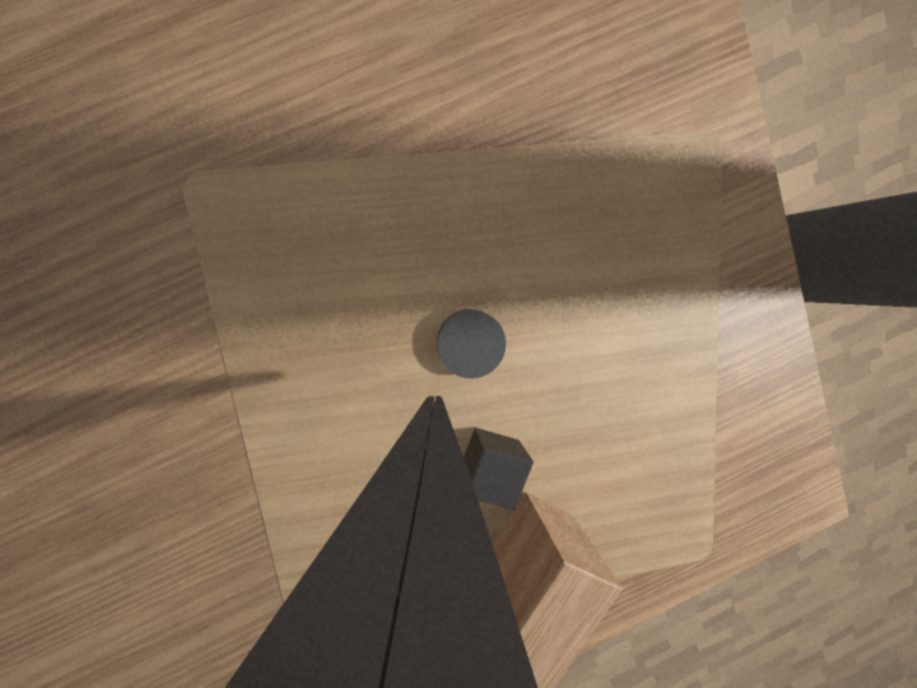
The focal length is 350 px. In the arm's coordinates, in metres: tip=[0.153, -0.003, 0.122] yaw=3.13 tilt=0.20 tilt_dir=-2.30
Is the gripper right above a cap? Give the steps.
Cap: pixel (470, 343)
Spot straight below the gripper: (428, 363)
Offset right in the image: about 0.024 m
Offset up in the image: about 0.013 m
Image right, in the arm's axes = (cos(yaw), sin(yaw)) = (cos(3.13), sin(3.13)) = (-1.000, 0.012)
Image up, in the arm's axes = (-sin(yaw), cos(yaw)) = (-0.012, -1.000)
Move = offset right * image right + offset up * image up = 0.024 * (-1.000, 0.012) + 0.013 * (-0.012, -1.000) = (-0.024, -0.013) m
Target = tip + move = (0.153, -0.003) + (-0.024, -0.013) = (0.129, -0.016) m
Distance to move = sqrt((-0.024)^2 + (-0.013)^2) = 0.027 m
Lined up (within 0.02 m)? 0.027 >= 0.02, so no
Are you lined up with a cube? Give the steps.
Cube: pixel (497, 468)
Spot straight below the gripper: (428, 363)
Offset right in the image: about 0.036 m
Offset up in the image: about -0.053 m
Image right, in the arm's axes = (cos(yaw), sin(yaw)) = (cos(3.13), sin(3.13)) = (-1.000, 0.012)
Image up, in the arm's axes = (-sin(yaw), cos(yaw)) = (-0.012, -1.000)
Move = offset right * image right + offset up * image up = 0.036 * (-1.000, 0.012) + (-0.053) * (-0.012, -1.000) = (-0.035, 0.053) m
Target = tip + move = (0.153, -0.003) + (-0.035, 0.053) = (0.118, 0.050) m
Distance to move = sqrt((-0.035)^2 + 0.053^2) = 0.064 m
Lined up (within 0.02 m)? 0.064 >= 0.02, so no
